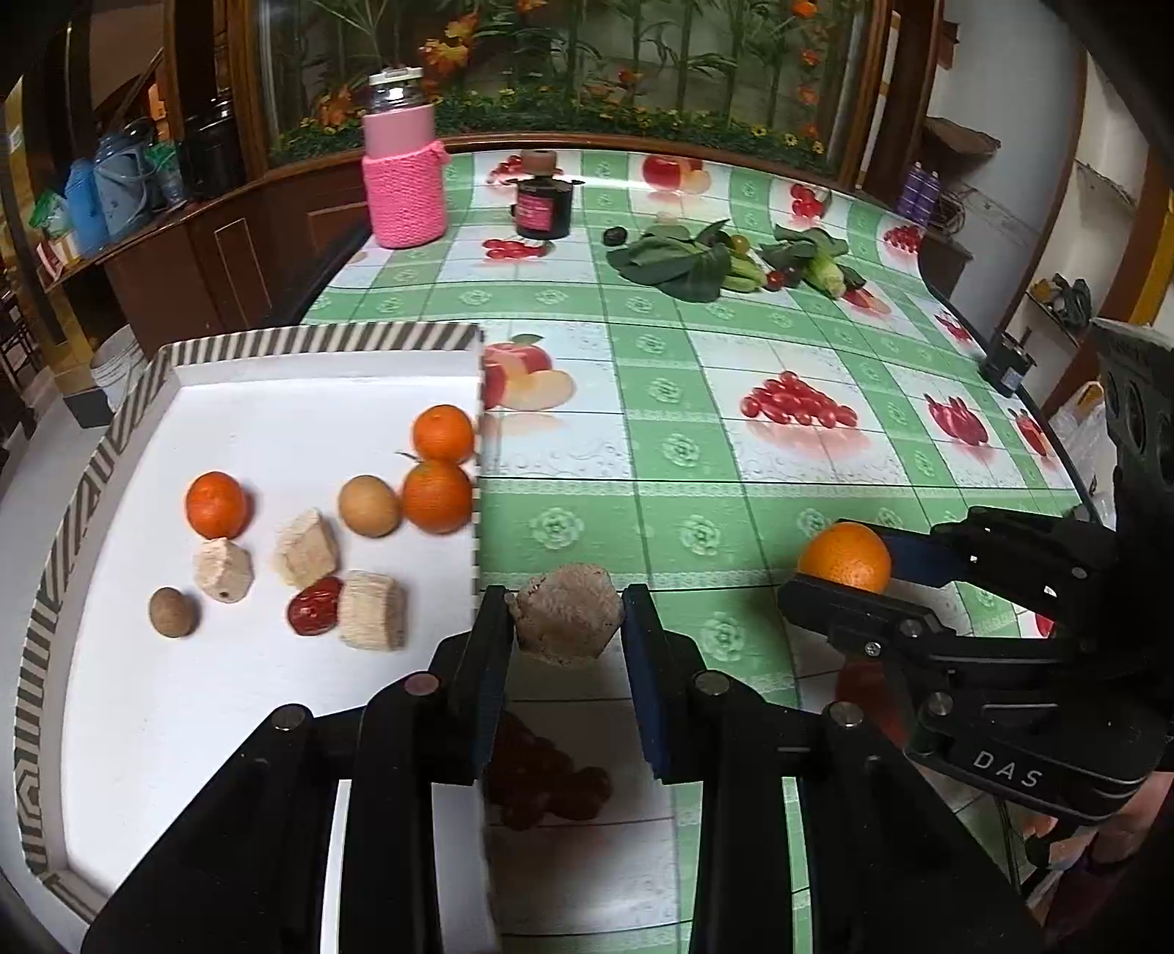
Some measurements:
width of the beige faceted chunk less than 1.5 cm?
No.
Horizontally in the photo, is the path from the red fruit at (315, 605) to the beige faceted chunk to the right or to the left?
Right.
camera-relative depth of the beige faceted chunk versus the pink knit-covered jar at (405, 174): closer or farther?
Closer.
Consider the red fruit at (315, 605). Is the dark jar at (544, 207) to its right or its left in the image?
Right.
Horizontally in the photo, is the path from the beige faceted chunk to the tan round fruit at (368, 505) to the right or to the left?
Left.
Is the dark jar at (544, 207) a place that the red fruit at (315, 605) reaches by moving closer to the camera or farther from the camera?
Farther.
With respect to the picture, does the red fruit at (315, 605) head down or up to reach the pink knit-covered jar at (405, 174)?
Up.
